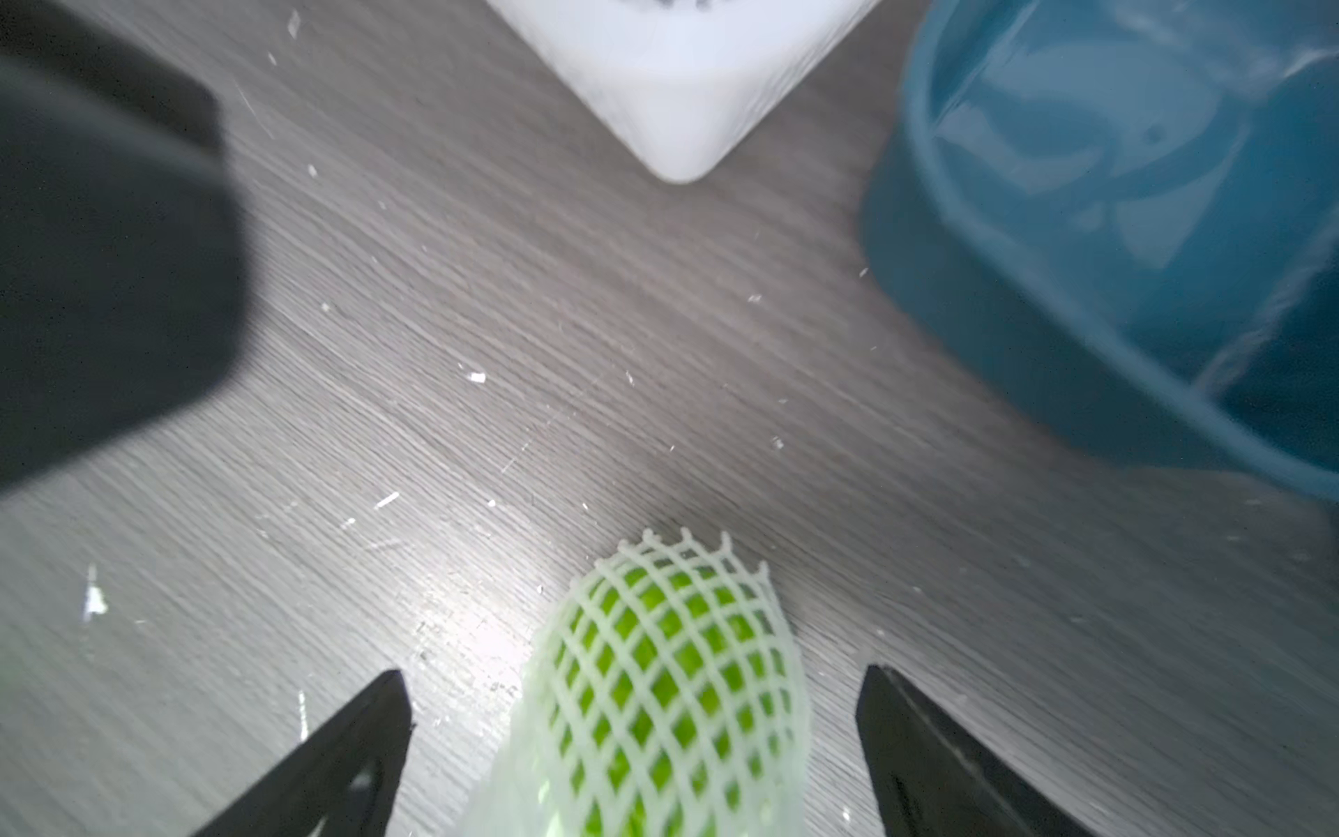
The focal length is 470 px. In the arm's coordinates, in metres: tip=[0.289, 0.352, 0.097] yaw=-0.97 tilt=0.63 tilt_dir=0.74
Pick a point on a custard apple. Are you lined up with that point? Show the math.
Custard apple: pixel (674, 681)
Where the gripper would land if lowered straight down: (659, 649)
Error right in the image: about 0.004 m
Error up in the image: about -0.007 m
Image right, in the arm's axes = (cos(yaw), sin(yaw)) = (cos(-0.97), sin(-0.97)) = (0.565, -0.825)
Image up, in the arm's axes = (-sin(yaw), cos(yaw)) = (0.825, 0.565)
Move = error right * image right + error up * image up = 0.004 * (0.565, -0.825) + (-0.007) * (0.825, 0.565) = (-0.004, -0.007) m
New position = tip + move = (0.289, 0.352) + (-0.004, -0.007) = (0.285, 0.345) m
Distance to move = sqrt((-0.004)^2 + (-0.007)^2) = 0.008 m
Lined up (within 0.02 m)? 0.008 < 0.02, so yes
